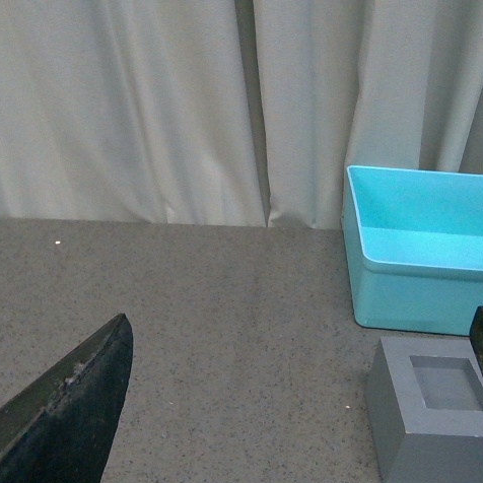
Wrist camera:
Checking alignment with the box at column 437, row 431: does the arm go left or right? right
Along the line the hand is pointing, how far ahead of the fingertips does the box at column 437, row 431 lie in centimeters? 10.1
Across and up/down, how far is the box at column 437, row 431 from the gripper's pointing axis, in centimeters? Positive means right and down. [11.6, 18.5]
